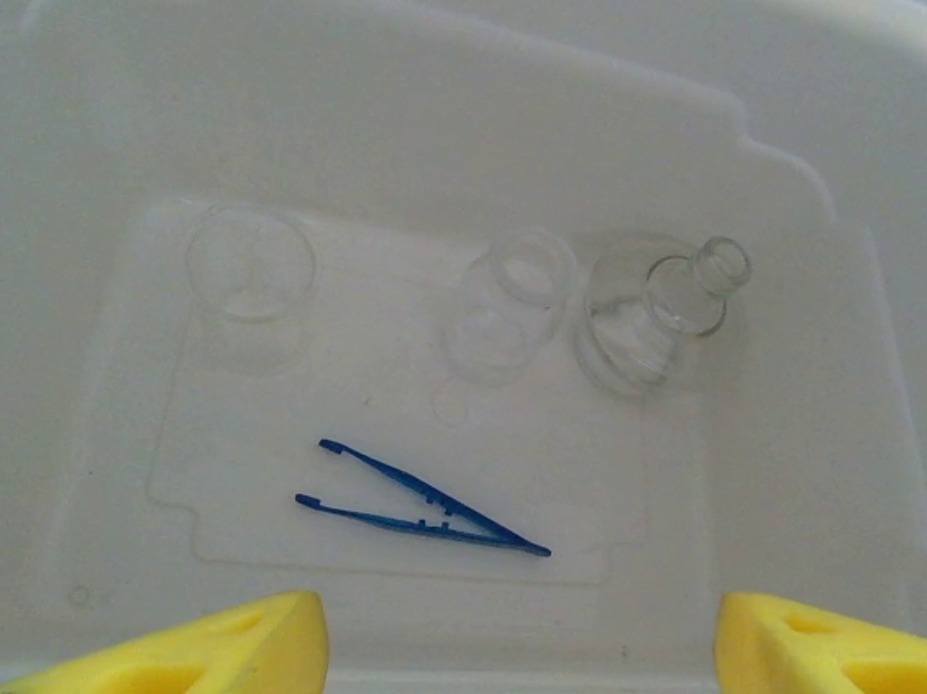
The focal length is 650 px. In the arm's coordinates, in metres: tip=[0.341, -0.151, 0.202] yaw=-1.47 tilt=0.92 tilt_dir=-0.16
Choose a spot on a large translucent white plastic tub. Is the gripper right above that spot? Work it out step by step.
Large translucent white plastic tub: at (563, 657)
Spot straight below the gripper: (369, 654)
Offset right in the picture: about 0.081 m
Offset up in the picture: about 0.000 m
Picture right, in the arm's axes = (cos(yaw), sin(yaw)) = (cos(-1.47), sin(-1.47)) = (0.101, -0.995)
Picture up, in the arm's axes = (-sin(yaw), cos(yaw)) = (0.995, 0.101)
Move = offset right * picture right + offset up * picture up = 0.081 * (0.101, -0.995) + 0.000 * (0.995, 0.101) = (0.008, -0.081) m
New position = tip + move = (0.341, -0.151) + (0.008, -0.081) = (0.349, -0.232) m
Length of the move = sqrt(0.008^2 + (-0.081)^2) = 0.081 m
Lined up (within 0.02 m)? 0.081 >= 0.02, so no
